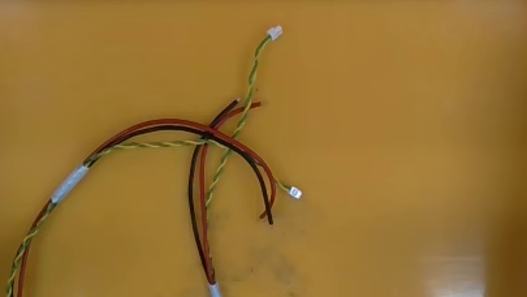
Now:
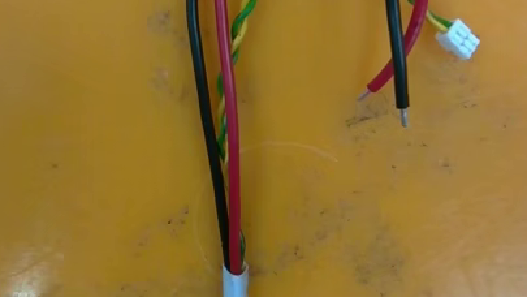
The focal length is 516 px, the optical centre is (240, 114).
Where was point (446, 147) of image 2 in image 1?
[300, 226]
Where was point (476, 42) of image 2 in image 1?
[302, 190]
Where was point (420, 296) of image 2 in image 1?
[302, 280]
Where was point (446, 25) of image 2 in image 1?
[289, 189]
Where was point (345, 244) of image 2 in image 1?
[269, 265]
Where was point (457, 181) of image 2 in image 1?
[306, 237]
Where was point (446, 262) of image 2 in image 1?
[309, 266]
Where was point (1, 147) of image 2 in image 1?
[134, 248]
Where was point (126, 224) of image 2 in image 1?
[185, 269]
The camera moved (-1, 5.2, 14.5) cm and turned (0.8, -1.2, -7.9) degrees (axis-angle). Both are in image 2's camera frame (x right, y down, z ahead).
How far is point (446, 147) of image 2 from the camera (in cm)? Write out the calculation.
In image 1: (300, 226)
Lens distortion: small
Corrected for the turn = (300, 226) rotated by (-0.8, 1.2, 7.9) degrees = (295, 242)
Parallax in x = 295 - 446 = -151 px
Pixels from centre = 295 - 240 = 55 px
Depth = (focal length · move right - pixels from centre · move ahead) / parallax = (516 · (-1) - 55 · 14.5) / (-151) = (-516 - 797.5) / (-151) = -1313.5 / (-151) = 8.7 cm
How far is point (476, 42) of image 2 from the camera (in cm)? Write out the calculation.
In image 1: (302, 190)
Lens distortion: small
Corrected for the turn = (302, 190) rotated by (-0.8, 1.2, 7.9) degrees = (302, 206)
Parallax in x = 302 - 476 = -174 px
Pixels from centre = 302 - 240 = 62 px
Depth = (focal length · move right - pixels from centre · move ahead) / parallax = (516 · (-1) - 62 · 14.5) / (-174) = (-516 - 899) / (-174) = -1415 / (-174) = 8.1 cm
